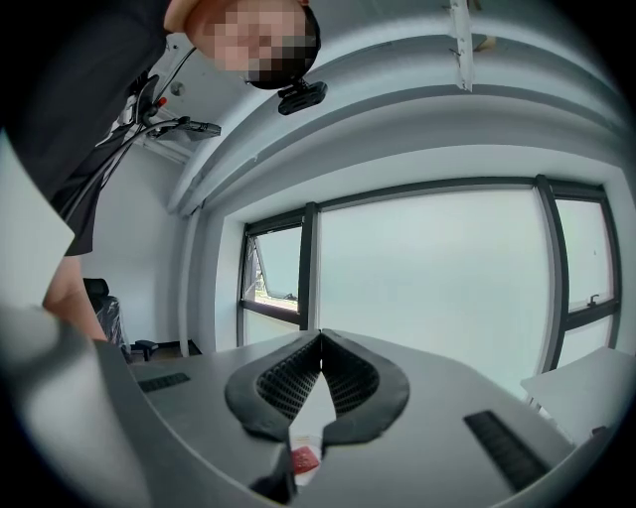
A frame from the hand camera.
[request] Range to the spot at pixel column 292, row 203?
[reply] 109.4 centimeters
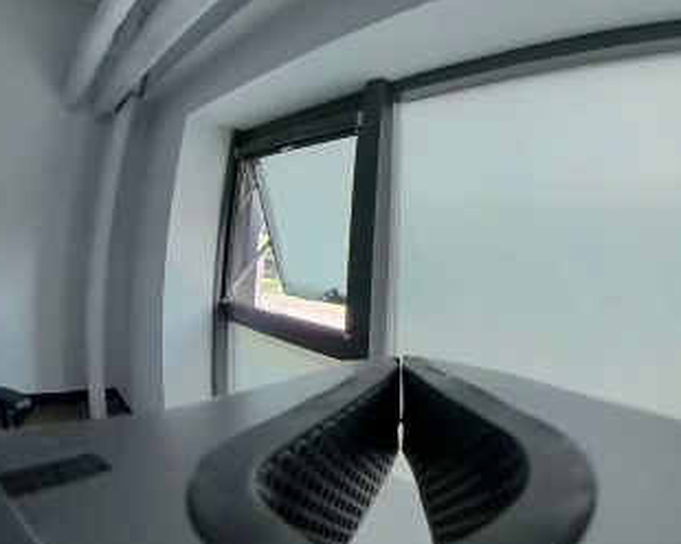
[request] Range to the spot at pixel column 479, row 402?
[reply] 8.5 centimeters
